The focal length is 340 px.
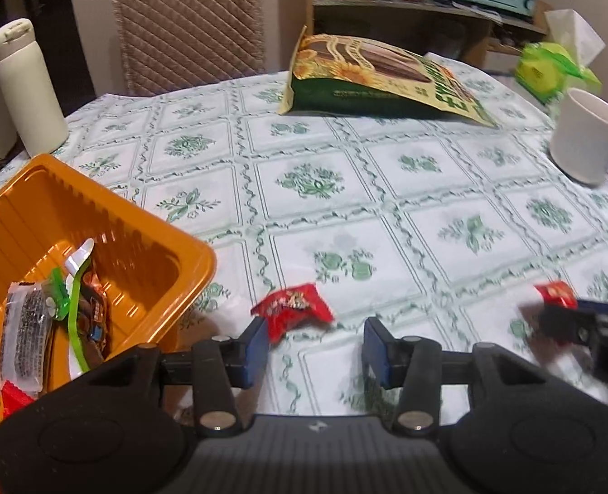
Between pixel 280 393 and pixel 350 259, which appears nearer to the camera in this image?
pixel 280 393

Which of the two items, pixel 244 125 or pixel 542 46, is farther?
pixel 542 46

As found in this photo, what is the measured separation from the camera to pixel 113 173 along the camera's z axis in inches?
11.37

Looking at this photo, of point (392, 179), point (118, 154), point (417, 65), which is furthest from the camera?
point (417, 65)

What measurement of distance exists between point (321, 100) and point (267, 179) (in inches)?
4.80

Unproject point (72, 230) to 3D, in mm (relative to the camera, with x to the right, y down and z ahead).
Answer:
(-175, -12, 211)

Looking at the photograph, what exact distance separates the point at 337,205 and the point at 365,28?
45.57 inches

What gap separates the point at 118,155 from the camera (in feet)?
1.007

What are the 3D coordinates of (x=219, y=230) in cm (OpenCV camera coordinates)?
(-6.0, -1.1, 23.6)

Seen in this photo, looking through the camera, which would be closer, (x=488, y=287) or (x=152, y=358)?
(x=152, y=358)

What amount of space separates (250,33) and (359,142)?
0.764 meters

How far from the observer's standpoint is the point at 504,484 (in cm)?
3.7

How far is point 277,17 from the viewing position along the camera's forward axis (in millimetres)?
997

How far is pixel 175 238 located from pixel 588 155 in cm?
37.3

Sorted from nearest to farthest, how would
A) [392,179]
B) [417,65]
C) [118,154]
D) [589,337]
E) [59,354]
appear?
1. [589,337]
2. [59,354]
3. [392,179]
4. [118,154]
5. [417,65]

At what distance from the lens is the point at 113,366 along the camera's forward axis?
77mm

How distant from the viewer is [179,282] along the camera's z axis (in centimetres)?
13.0

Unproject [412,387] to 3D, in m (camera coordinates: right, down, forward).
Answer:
(0.026, 0.033, 0.072)

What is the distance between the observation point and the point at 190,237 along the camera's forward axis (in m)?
0.144

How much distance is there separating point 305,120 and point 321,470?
332 millimetres

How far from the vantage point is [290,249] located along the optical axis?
0.223 meters

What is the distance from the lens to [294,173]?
0.276 m
